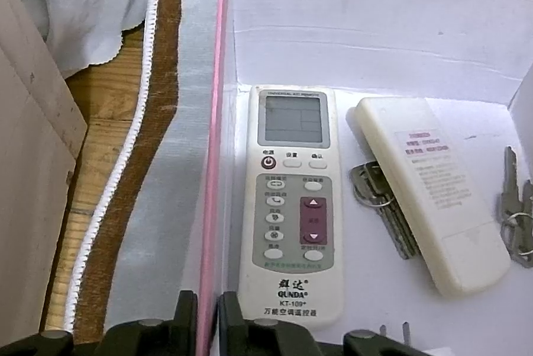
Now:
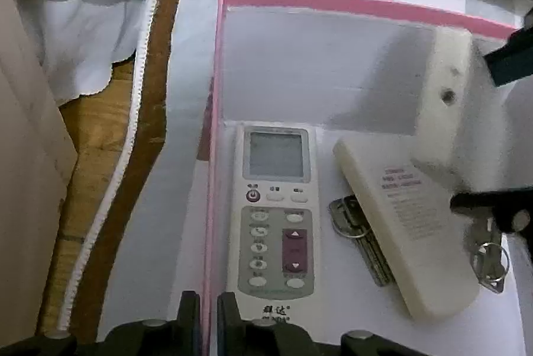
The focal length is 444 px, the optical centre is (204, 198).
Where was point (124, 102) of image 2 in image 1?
[135, 70]
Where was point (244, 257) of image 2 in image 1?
[259, 228]
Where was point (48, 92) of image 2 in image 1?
[51, 64]
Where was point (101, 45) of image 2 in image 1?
[110, 14]
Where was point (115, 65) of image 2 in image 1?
[124, 33]
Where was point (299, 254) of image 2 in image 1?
[318, 224]
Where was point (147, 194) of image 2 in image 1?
[158, 164]
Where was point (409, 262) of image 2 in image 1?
[436, 233]
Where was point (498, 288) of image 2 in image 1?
[529, 262]
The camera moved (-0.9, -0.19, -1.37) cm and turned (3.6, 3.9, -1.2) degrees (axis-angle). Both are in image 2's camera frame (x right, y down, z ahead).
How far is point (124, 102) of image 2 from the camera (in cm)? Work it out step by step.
Same point in image 1: (135, 70)
Lens distortion: too large to triangulate
Estimated depth ≈ 31.5 cm
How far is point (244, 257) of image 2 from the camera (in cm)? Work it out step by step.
Same point in image 1: (259, 228)
Lens distortion: small
With the camera's turn undone = (259, 228) rotated by (-3.6, -3.9, 1.2) degrees = (228, 257)
Disparity in x = 228 − 244 = -16 px
Pixels from centre = 228 − 204 = 24 px
Depth = (focal length × move right − pixels from centre × move ahead) / disparity = (444 × (-0.9) − 24 × (-1.37)) / (-16) = (-399.6 − (-32.88)) / (-16) = -366.72 / (-16) = 22.9 cm
